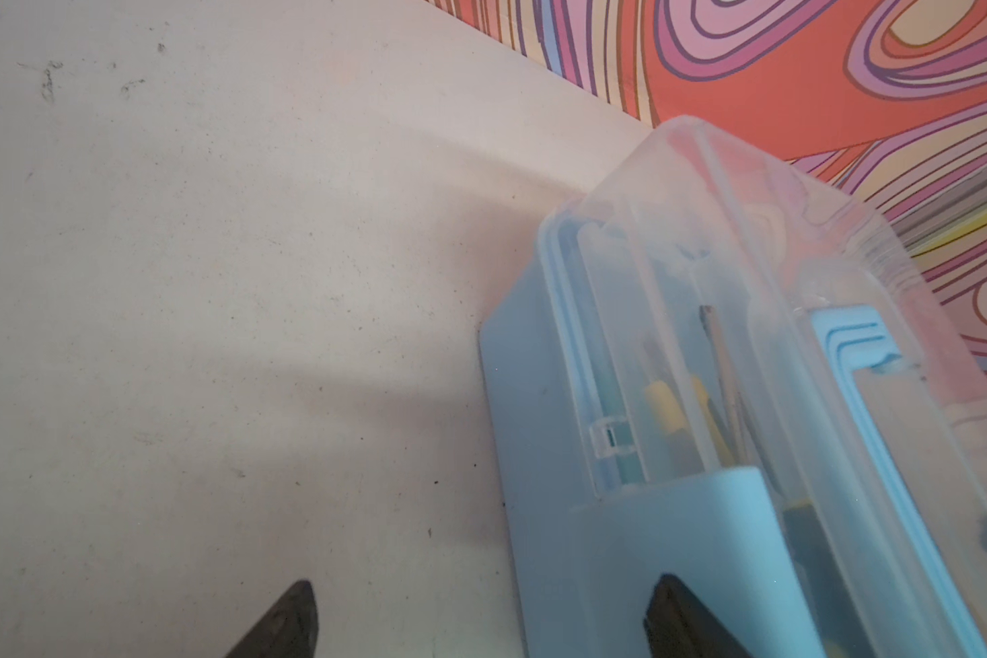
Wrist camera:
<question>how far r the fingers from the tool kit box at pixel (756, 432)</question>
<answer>3.0 in.</answer>
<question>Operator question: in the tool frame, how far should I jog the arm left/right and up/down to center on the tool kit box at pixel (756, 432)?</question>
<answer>2.7 in to the right, 0.8 in up.</answer>
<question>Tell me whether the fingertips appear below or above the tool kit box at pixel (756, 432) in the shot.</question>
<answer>Below.</answer>
